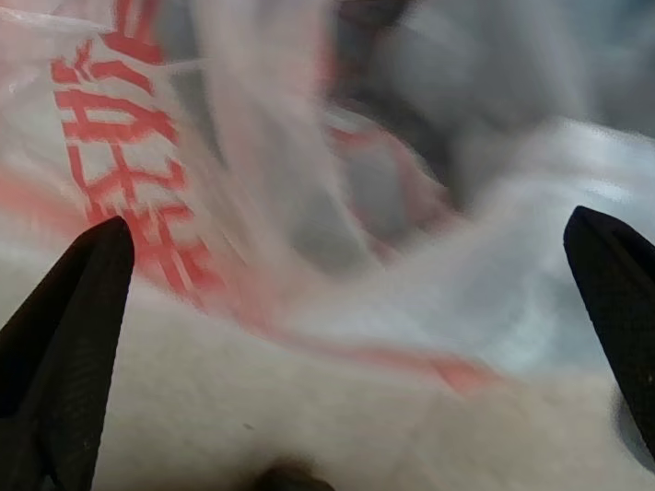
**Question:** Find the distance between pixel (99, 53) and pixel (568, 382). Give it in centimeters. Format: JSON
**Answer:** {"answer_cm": 50.4}

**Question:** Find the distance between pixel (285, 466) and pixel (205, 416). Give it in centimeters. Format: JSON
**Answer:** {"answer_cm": 10.2}

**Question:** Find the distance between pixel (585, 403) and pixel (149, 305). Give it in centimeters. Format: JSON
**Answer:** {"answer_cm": 43.3}

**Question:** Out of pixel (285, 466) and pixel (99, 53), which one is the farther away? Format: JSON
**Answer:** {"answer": "pixel (285, 466)"}

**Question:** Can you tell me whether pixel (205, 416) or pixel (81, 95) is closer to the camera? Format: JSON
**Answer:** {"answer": "pixel (81, 95)"}

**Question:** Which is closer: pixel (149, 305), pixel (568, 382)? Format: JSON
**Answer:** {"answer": "pixel (149, 305)"}

